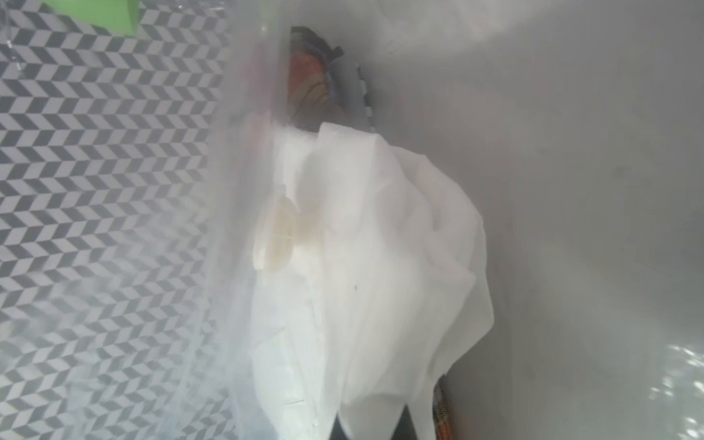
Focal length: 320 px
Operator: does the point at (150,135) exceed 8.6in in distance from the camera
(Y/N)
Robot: Y
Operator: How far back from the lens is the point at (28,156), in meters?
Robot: 0.429m
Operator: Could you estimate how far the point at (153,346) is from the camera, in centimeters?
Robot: 55.3cm
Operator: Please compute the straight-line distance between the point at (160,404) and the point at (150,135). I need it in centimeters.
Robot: 43.7cm
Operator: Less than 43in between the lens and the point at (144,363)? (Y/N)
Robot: Y
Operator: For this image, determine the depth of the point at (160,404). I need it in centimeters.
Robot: 56.9cm
